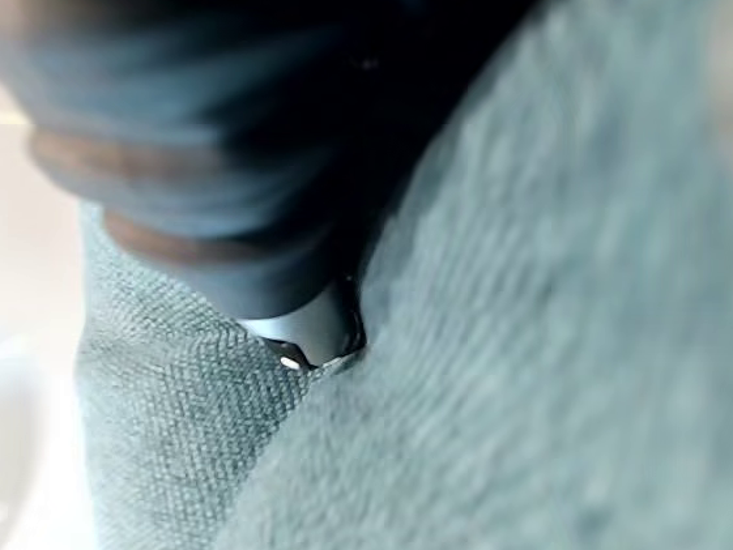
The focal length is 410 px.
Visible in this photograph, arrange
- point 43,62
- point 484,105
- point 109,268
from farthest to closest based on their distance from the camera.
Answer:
1. point 109,268
2. point 484,105
3. point 43,62

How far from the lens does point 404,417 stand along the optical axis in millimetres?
68

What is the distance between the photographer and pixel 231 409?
9.7cm

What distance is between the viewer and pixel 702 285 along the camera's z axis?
6.1 centimetres

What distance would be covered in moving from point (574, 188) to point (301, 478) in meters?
0.079

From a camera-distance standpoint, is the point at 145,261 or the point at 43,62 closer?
the point at 43,62

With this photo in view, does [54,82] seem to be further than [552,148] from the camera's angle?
No

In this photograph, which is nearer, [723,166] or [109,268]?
[723,166]

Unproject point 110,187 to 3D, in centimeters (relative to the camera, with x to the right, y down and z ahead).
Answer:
(-4.1, -1.4, 6.7)

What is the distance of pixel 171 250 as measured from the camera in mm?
72

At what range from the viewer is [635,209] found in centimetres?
6.8

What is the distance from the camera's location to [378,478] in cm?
7.1

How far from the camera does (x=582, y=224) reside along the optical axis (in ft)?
0.238

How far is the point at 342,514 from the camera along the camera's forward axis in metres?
0.074

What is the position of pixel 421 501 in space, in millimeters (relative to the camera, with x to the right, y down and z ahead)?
(8, 34, 61)

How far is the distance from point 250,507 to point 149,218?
0.227 ft

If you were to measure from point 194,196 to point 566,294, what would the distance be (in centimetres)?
6.4

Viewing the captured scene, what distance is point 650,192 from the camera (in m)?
0.067

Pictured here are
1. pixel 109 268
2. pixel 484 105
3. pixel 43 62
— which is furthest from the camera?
pixel 109 268

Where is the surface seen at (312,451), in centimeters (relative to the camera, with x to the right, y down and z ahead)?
(-1.1, 3.8, 8.7)

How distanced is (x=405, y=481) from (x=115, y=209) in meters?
0.067

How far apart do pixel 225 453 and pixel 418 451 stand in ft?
0.183
